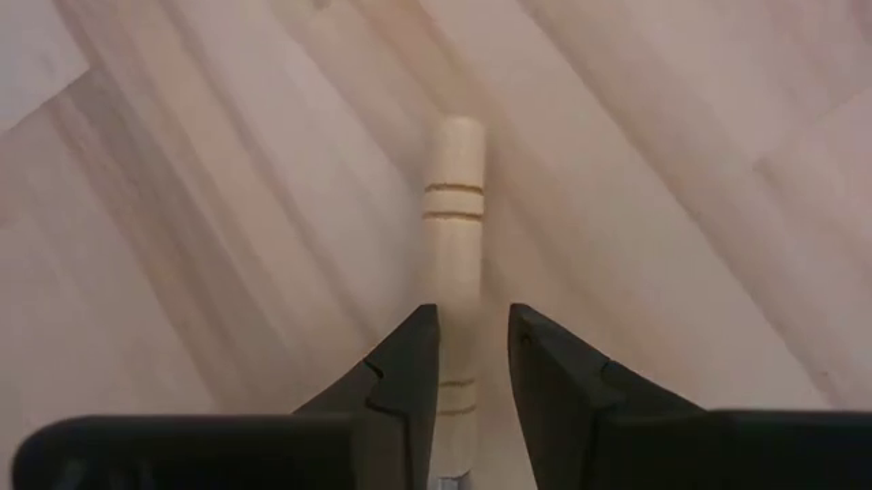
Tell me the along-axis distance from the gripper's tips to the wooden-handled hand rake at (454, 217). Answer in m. Approximately 0.009 m.
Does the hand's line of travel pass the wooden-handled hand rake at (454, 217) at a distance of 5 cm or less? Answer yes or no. yes
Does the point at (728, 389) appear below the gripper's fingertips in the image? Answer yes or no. Yes.
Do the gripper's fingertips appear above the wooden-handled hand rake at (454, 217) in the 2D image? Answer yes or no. No.
